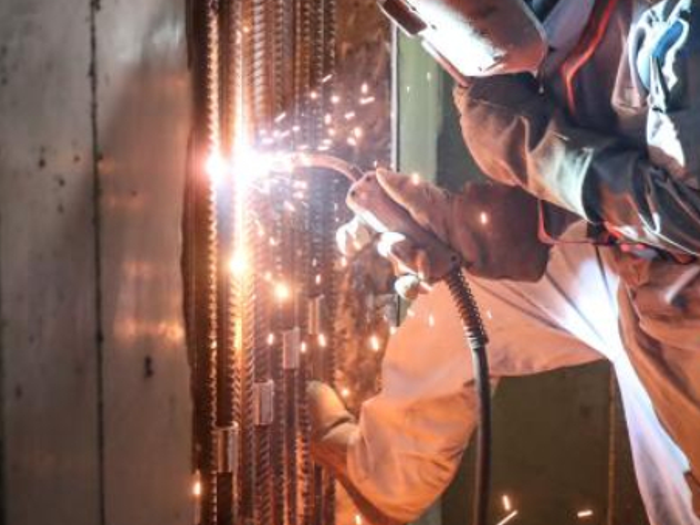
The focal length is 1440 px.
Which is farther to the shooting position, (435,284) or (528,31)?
(435,284)

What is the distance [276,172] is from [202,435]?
2.25ft

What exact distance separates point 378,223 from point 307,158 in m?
0.35

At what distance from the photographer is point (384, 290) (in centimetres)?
455

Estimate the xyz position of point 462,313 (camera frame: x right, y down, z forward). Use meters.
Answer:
(0.28, 0.13, 3.75)

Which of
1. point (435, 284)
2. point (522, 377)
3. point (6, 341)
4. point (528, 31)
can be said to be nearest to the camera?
point (6, 341)

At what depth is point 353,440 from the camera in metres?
4.17

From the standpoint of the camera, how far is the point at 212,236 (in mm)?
2896

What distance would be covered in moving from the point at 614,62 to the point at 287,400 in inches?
46.6

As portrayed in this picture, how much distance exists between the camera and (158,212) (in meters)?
2.31

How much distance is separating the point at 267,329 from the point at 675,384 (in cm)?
112

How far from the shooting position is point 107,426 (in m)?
2.12

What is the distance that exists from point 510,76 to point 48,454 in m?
2.21

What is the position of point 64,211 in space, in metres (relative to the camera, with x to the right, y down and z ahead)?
(-0.38, -0.07, 1.90)

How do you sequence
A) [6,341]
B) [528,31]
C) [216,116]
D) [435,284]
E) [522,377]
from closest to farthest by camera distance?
[6,341]
[216,116]
[528,31]
[435,284]
[522,377]

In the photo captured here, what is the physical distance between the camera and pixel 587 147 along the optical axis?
3.56 m

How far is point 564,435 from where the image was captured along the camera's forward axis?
623 centimetres

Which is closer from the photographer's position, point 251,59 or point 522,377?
point 251,59

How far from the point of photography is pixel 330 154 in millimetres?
3981

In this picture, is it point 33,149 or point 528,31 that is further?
point 528,31

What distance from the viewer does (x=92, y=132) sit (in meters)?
1.99

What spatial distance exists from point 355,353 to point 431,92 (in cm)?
147

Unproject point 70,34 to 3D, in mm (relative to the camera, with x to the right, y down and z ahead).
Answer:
(-372, -303, 1886)
